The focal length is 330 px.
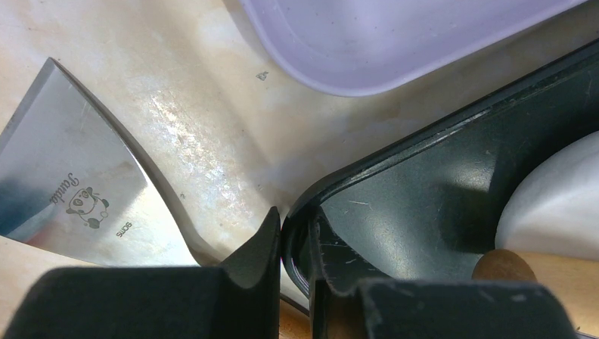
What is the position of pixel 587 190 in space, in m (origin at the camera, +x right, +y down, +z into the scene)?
(0.114, 0.008, 0.129)

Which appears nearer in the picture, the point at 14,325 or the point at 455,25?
the point at 14,325

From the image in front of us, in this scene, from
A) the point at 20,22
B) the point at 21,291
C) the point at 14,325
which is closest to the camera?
the point at 14,325

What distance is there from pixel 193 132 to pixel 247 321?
94 millimetres

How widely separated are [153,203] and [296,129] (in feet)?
0.231

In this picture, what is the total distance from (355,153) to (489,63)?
6.2 cm

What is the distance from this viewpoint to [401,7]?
0.111 meters

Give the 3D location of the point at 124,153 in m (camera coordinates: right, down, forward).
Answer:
(-0.070, -0.007, 0.130)

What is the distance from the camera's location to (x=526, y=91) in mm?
128

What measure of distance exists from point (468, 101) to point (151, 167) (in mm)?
133

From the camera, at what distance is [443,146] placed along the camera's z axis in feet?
0.458

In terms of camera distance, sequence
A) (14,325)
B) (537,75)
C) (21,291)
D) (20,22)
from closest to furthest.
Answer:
(14,325)
(20,22)
(537,75)
(21,291)

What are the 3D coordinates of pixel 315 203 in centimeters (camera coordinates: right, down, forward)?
(0.7, 1.5, 14.2)

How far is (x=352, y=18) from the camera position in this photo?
111 mm

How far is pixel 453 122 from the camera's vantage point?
132mm

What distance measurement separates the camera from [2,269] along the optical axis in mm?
157

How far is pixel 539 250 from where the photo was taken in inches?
6.03

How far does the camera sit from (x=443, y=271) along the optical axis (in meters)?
0.180

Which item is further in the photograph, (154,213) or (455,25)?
(154,213)

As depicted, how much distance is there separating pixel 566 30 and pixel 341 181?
0.330ft

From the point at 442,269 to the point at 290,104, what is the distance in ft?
0.413

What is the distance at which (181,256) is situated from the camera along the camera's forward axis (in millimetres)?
156

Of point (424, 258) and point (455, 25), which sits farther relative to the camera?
point (424, 258)
